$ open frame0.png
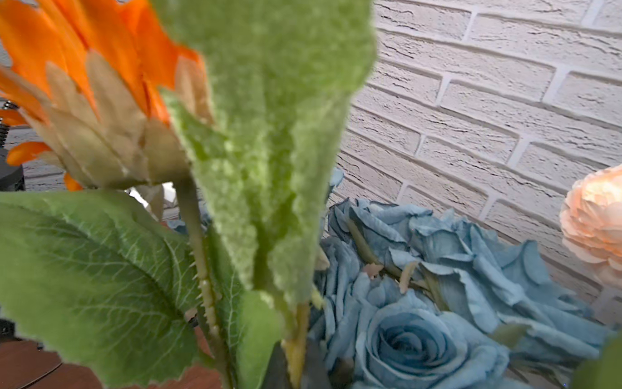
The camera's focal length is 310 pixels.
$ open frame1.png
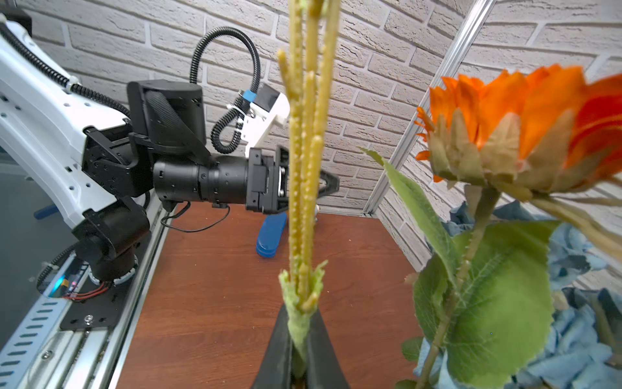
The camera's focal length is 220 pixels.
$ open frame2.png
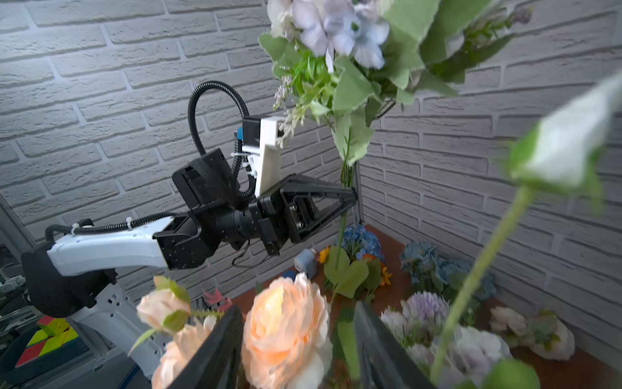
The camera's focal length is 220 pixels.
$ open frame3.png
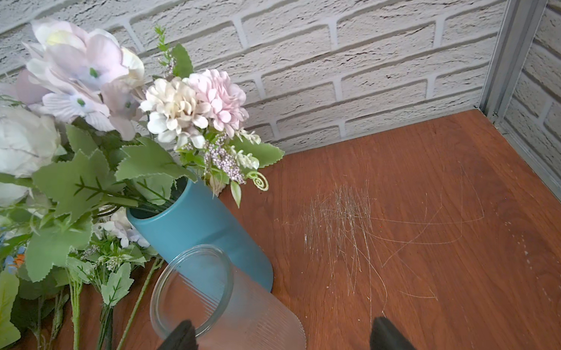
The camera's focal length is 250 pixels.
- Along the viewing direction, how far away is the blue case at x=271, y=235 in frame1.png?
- 56.4 centimetres.
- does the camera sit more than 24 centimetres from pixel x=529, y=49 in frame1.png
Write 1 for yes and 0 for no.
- 1
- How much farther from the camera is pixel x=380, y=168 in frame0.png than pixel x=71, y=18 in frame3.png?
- 21.1 centimetres.
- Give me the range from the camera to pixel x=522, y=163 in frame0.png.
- 47.5 centimetres.
